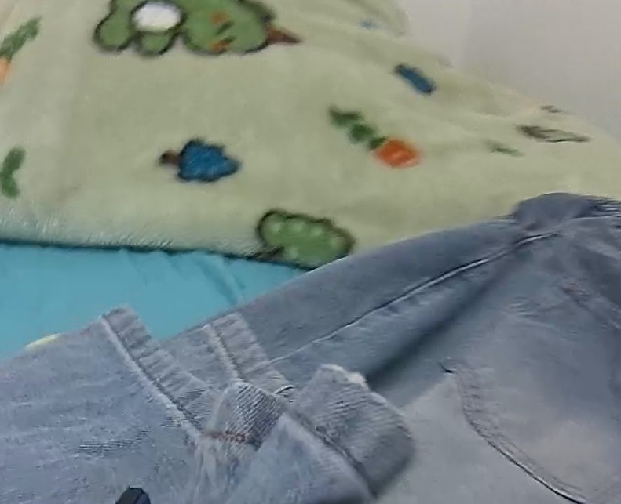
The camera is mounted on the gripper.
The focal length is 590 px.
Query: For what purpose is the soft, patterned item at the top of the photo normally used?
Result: It is normally used to keep a person warm while resting or sleeping.
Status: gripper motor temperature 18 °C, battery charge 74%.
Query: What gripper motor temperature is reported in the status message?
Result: 18 °C
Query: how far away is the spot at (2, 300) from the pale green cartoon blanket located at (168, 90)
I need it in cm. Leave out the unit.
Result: 21.5
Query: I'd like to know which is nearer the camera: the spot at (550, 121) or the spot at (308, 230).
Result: spot at (308, 230)
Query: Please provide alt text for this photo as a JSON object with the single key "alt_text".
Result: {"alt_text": "Faded blue denim clothing lying in front of a pale green fleecy blanket with cartoon patterns, with bright blue fabric between them."}
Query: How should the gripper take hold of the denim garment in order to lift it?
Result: It should pinch a raised fold of the fabric firmly and lift slowly so that the cloth does not slip or snag.
